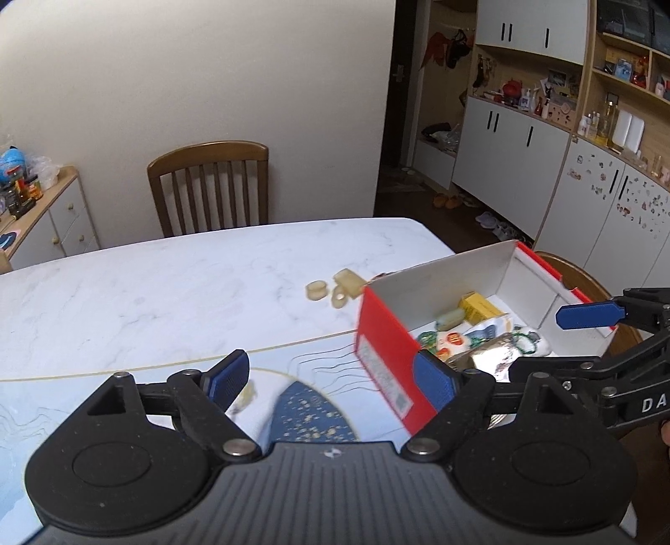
The blue mat seen at x=310, y=415 to the red-and-white box seen at x=390, y=361, how far?
1. 0.020 m
2. 0.059 m
3. 0.103 m
4. 0.034 m
3. 0.103 m
The counter seen at x=147, y=294 to the spot at pixel x=506, y=298, how far?
1. 0.579 m
2. 0.324 m
1. 0.579 m
The wooden chair seen at x=210, y=189 to the spot at pixel x=165, y=373, how far?
1. 0.953 m
2. 0.456 m
1. 0.953 m
